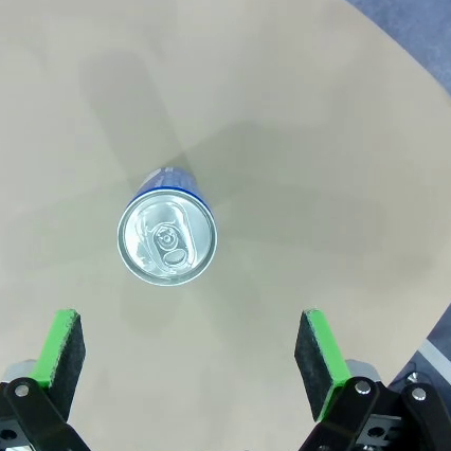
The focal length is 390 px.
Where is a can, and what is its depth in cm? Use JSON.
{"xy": [166, 224], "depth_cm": 20.0}
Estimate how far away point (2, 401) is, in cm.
8.9
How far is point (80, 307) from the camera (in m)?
0.354
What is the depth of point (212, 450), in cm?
41.1
